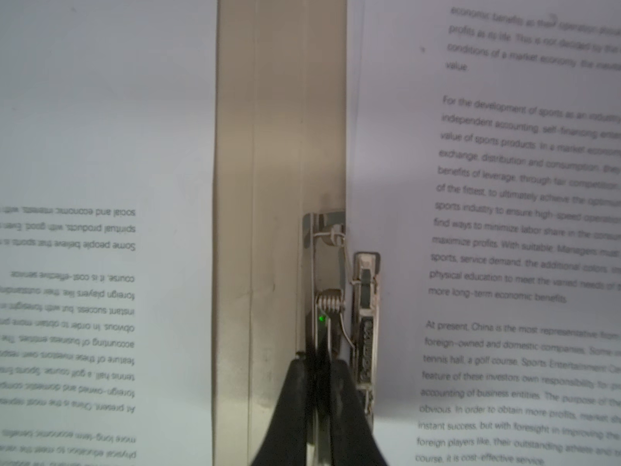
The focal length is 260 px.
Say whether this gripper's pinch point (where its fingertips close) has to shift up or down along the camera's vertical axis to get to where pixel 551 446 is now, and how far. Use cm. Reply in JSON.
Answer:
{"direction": "down", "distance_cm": 3.5}

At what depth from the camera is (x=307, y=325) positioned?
106mm

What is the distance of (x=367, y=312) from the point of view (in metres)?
0.103

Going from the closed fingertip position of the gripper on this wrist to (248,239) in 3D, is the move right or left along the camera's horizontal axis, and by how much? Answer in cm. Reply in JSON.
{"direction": "left", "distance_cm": 2.7}

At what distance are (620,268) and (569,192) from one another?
3.6cm

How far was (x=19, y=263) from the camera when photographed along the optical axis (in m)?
0.114

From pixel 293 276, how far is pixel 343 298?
2.2 cm

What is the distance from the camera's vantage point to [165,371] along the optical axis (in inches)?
4.43

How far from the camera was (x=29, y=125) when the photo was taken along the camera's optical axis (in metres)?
0.111

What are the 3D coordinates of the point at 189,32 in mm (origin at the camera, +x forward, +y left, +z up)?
(106, 49, 77)

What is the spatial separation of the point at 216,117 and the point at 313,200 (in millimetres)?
51

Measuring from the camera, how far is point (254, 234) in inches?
4.22

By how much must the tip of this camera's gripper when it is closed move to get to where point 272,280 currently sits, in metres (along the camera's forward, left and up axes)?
(0.012, 0.018, 0.030)

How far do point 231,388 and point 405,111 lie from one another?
0.421 ft

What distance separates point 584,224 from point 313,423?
0.130m

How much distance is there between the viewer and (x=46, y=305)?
0.114 metres

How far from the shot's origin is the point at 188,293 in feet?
0.362

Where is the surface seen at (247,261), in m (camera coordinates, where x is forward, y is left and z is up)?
(0.108, 0.025, -0.011)

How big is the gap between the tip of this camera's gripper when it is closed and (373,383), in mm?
25

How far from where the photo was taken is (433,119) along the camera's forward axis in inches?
4.07

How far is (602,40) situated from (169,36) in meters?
0.176

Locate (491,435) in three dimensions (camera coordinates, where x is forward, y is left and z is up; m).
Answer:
(0.108, -0.076, -0.079)
